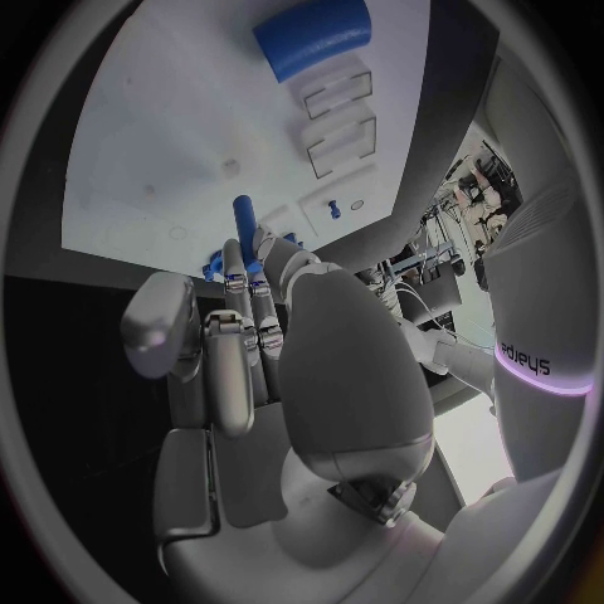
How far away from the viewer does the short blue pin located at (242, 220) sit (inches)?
Roughly 5.1 in.
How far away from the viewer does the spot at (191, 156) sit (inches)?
Roughly 4.1 in.
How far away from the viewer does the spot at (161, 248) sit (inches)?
Roughly 7.2 in.
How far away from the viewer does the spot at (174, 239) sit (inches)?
Roughly 7.2 in.
